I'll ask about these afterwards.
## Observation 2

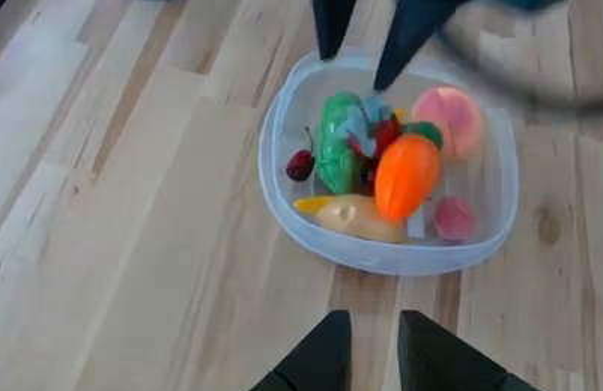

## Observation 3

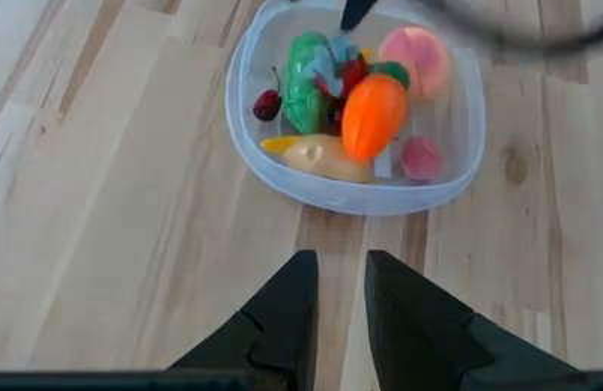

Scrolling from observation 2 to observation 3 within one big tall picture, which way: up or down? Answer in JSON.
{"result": "down"}

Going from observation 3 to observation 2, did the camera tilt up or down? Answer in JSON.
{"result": "up"}

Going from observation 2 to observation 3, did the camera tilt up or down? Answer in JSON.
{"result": "down"}

